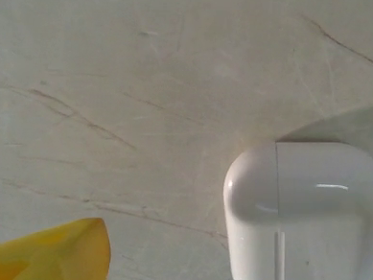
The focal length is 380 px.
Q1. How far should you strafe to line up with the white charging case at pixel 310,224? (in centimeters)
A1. right 1.7 centimeters

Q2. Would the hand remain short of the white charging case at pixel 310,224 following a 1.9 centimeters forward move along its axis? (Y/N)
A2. N

